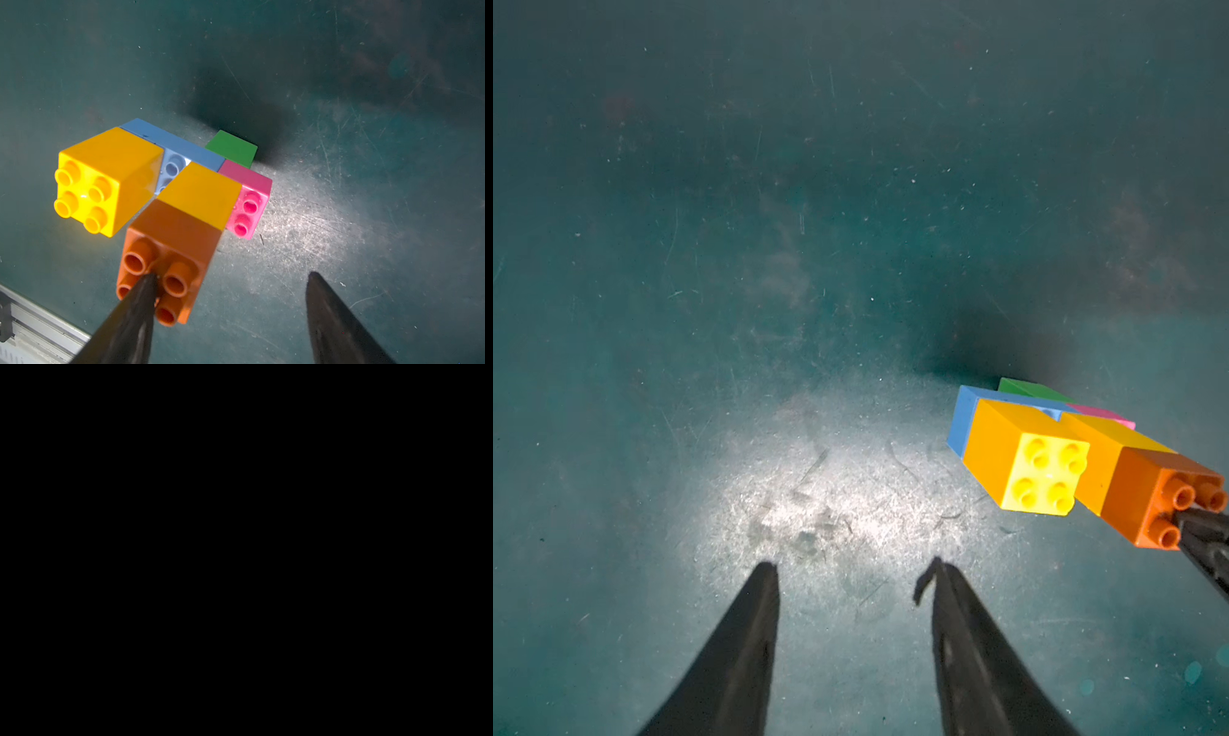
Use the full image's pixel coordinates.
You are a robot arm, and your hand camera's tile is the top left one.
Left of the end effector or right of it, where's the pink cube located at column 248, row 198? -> right
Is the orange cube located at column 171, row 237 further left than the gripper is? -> yes
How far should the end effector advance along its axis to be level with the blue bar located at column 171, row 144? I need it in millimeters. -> approx. 76 millimeters
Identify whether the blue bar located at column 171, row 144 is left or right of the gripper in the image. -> left
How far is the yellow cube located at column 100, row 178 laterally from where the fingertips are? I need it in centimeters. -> 5.8 centimeters left
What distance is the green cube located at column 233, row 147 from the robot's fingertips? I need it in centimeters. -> approx. 9.8 centimeters
